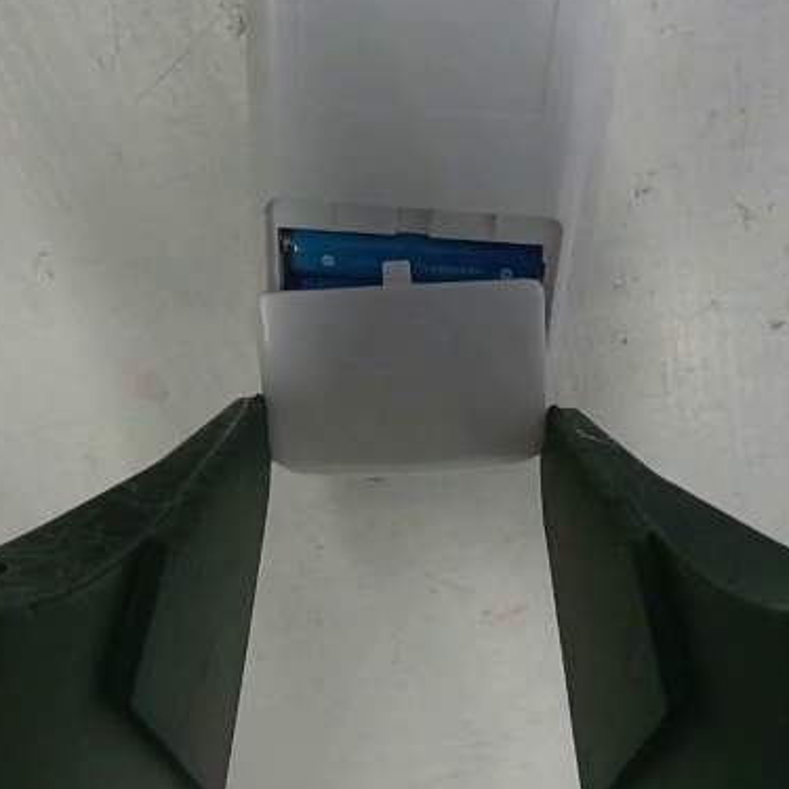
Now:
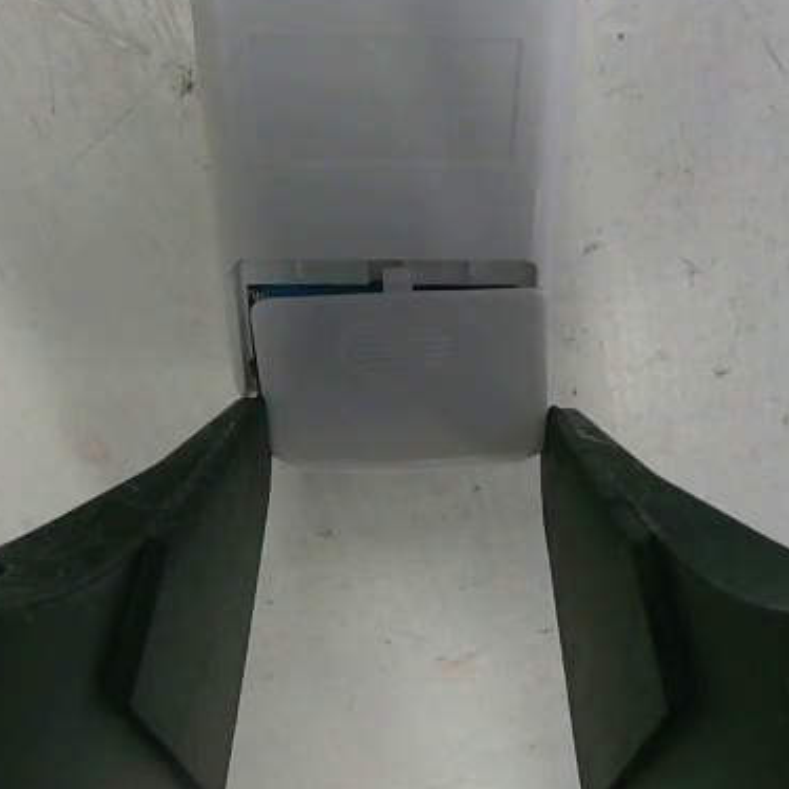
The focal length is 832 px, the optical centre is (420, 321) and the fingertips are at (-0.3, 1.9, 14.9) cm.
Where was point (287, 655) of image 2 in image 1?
[336, 600]
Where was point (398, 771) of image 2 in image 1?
[444, 725]
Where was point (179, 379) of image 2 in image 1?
[233, 319]
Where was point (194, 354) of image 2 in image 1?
[247, 294]
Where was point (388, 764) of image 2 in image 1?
[434, 717]
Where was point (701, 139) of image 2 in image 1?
[757, 79]
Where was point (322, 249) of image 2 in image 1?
[355, 194]
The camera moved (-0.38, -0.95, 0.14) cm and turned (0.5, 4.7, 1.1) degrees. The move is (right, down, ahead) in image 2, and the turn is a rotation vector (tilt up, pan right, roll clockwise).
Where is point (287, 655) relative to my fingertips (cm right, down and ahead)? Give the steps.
Same point in image 1: (336, 600)
Lens distortion: small
With the camera's turn undone = (336, 600) rotated by (-0.5, -4.7, -1.1) degrees = (272, 614)
Parallax in y = 614 − 655 = -41 px
Pixels from centre = 614 − 321 = 293 px
Depth = (focal length × move down − pixels from centre × move ahead) ÷ parallax = (832 × (-0.95) − 293 × 0.14) ÷ (-41) = (-790.4 − 41.02) ÷ (-41) = -831.42 ÷ (-41) = 20.3 cm
Right of the camera = (x − centre x) × depth ÷ focal length = (287 − 420) × 20.3 ÷ 832 = -3.2 cm
Down from the camera = (y − centre y) × depth ÷ focal length = (655 − 321) × 20.3 ÷ 832 = 8.1 cm
Offset = (right, down, depth) − fingertips = (-3.2, 8.1, 20.3) − (-0.3, 1.9, 14.9) = (-2.9, 6.2, 5.4) cm
Between the fingers? no
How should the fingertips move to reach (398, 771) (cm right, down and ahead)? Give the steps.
Same point in image 1: (444, 725)
Lens distortion: small
With the camera's turn undone = (444, 725) rotated by (-0.5, -4.7, -1.1) degrees = (384, 734)
Parallax in y = 734 − 771 = -37 px
Pixels from centre = 734 − 321 = 413 px
Depth = (focal length × move down − pixels from centre × move ahead) ÷ parallax = (832 × (-0.95) − 413 × 0.14) ÷ (-37) = (-790.4 − 57.82) ÷ (-37) = -848.22 ÷ (-37) = 22.9 cm
Right of the camera = (x − centre x) × depth ÷ focal length = (398 − 420) × 22.9 ÷ 832 = -0.6 cm
Down from the camera = (y − centre y) × depth ÷ focal length = (771 − 321) × 22.9 ÷ 832 = 12.4 cm
Offset = (right, down, depth) − fingertips = (-0.6, 12.4, 22.9) − (-0.3, 1.9, 14.9) = (-0.3, 10.5, 8.0) cm
Between the fingers? no
